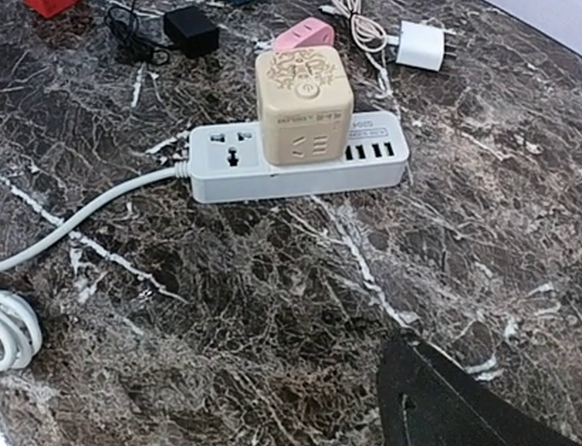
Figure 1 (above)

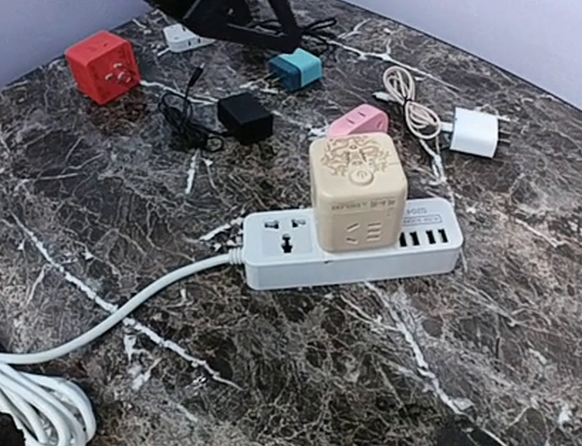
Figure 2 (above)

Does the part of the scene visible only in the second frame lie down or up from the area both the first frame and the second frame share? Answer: up
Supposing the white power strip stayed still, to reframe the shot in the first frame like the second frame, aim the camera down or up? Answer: up
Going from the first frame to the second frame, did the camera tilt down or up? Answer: up
